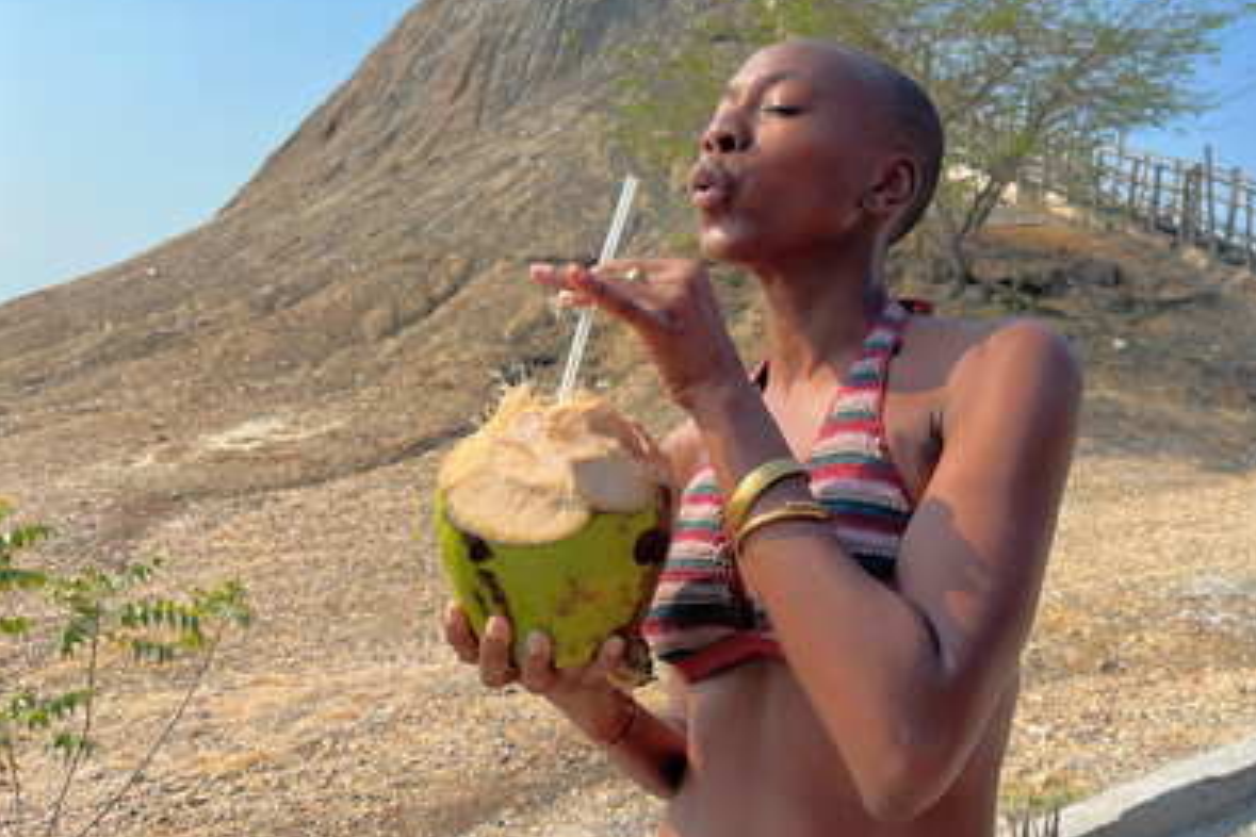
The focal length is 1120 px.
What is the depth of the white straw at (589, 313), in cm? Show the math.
Edges: (632, 175), (562, 400)
Real span ≈ 32.1 cm
Span in the image = √((632 - 562)² + (400 - 175)²) = 236 px
Depth = focal length × real span / span in the image = 1120 × 32.1 / 236 = 152.3 cm
